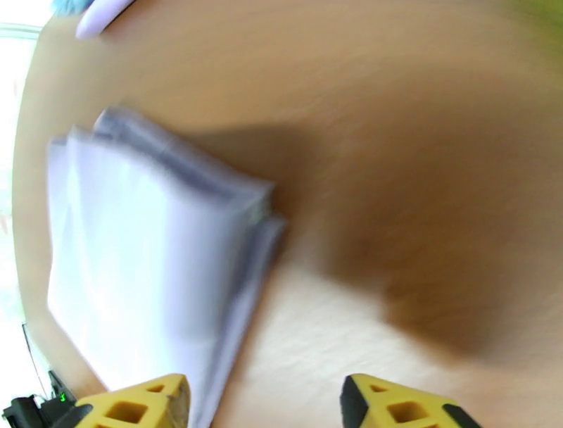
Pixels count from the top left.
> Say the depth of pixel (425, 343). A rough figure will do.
10 cm
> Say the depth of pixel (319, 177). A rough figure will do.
12 cm
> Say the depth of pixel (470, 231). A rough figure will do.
9 cm
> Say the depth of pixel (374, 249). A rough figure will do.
11 cm
